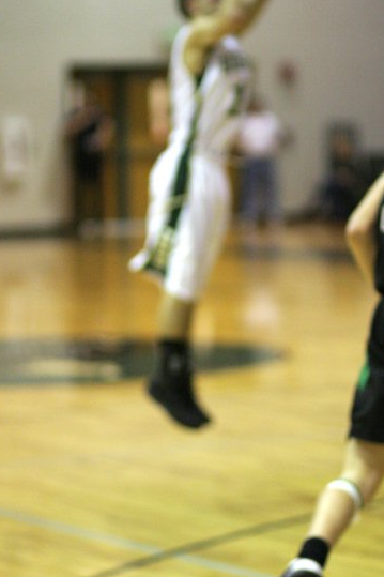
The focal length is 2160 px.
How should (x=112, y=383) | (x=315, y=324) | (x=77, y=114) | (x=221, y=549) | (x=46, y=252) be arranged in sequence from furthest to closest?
1. (x=77, y=114)
2. (x=46, y=252)
3. (x=315, y=324)
4. (x=112, y=383)
5. (x=221, y=549)

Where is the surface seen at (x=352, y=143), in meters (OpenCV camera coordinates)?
(2.21, -1.99, 29.74)

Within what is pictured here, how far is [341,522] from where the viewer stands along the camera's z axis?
3985mm

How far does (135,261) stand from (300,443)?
879 mm

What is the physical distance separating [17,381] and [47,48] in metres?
17.6

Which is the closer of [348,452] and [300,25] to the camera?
[348,452]

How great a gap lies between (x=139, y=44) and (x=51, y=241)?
10.6 ft

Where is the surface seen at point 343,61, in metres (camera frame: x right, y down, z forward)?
(2.05, -3.06, 29.13)

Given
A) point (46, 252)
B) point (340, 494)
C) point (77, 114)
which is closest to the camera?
point (340, 494)

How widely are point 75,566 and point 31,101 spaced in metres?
22.2

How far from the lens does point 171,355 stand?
737 centimetres

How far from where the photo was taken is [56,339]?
38.9ft

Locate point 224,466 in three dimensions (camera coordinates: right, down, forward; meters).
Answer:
(0.11, 0.59, 7.13)

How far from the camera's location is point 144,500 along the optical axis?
638cm

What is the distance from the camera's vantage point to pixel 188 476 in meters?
6.86

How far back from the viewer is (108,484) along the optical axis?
6687 millimetres

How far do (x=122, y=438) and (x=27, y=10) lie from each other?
19.3 metres

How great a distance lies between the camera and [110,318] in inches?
529

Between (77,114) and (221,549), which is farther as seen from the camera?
(77,114)

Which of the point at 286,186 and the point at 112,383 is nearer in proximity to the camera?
the point at 112,383

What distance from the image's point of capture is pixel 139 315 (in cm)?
1374

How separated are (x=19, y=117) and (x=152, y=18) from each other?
2133 mm

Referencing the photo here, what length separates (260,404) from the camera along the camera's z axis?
350 inches
